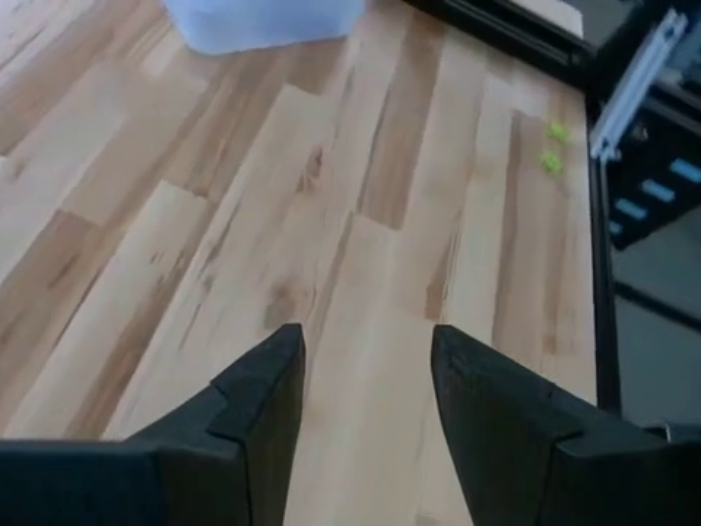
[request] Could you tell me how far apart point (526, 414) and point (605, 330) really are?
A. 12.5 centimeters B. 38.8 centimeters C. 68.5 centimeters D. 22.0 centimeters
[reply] B.
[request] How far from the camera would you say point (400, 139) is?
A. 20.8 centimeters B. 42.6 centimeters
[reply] B.
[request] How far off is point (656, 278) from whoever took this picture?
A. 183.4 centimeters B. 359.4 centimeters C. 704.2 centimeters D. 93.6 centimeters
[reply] A.
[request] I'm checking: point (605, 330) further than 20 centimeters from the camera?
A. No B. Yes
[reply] B.
